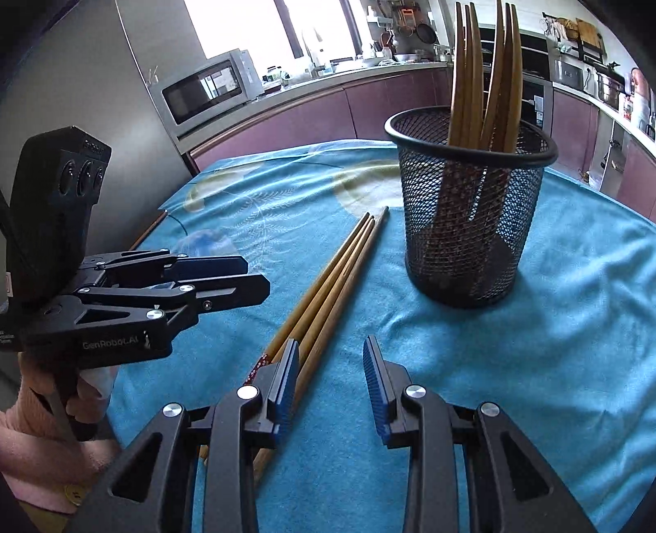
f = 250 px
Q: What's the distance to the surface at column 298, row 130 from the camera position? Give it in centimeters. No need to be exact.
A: 81 cm
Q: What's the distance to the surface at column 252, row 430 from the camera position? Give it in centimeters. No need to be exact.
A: 6 cm
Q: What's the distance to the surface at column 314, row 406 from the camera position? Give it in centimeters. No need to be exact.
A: 12 cm
